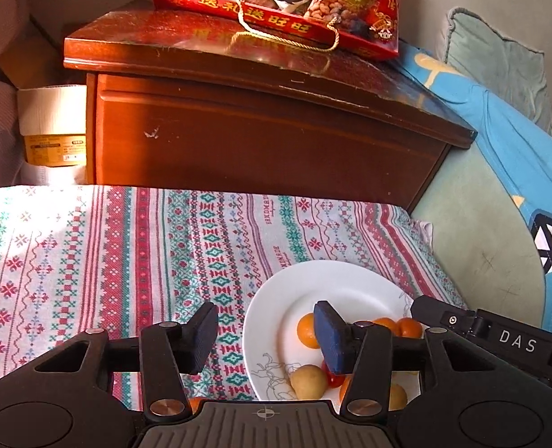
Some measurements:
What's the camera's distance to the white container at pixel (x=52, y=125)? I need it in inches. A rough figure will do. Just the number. 15
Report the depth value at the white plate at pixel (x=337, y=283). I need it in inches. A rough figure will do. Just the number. 13
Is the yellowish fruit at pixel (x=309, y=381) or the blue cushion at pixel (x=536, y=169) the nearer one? yellowish fruit
